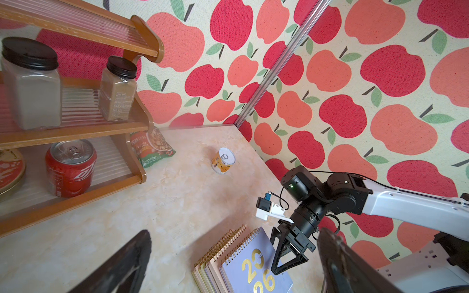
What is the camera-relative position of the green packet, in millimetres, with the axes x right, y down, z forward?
-234, 16, 485

